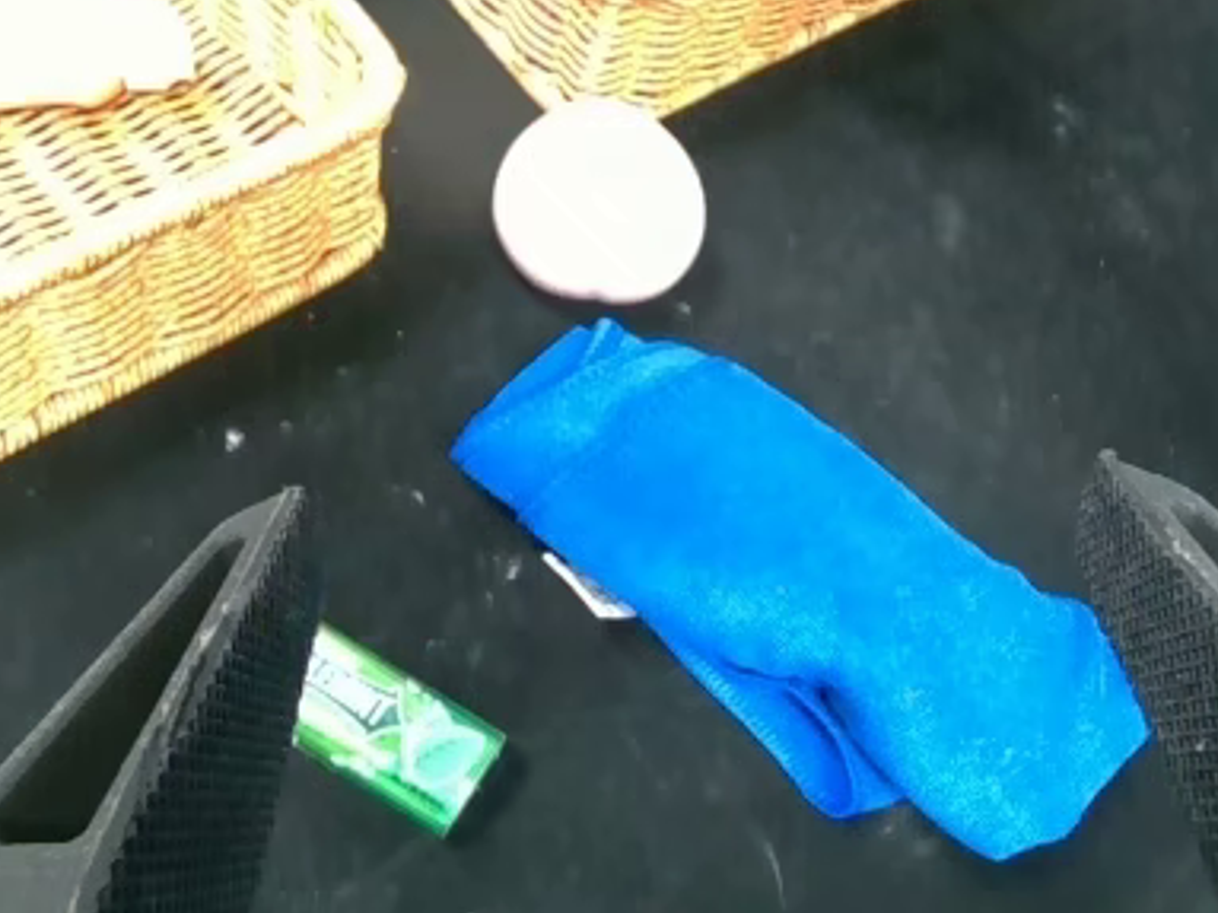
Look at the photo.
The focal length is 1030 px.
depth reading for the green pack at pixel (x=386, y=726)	10.4 inches
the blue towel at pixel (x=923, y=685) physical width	3.2 inches
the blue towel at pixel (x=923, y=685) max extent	7.8 inches
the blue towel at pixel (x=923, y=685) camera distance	10.5 inches
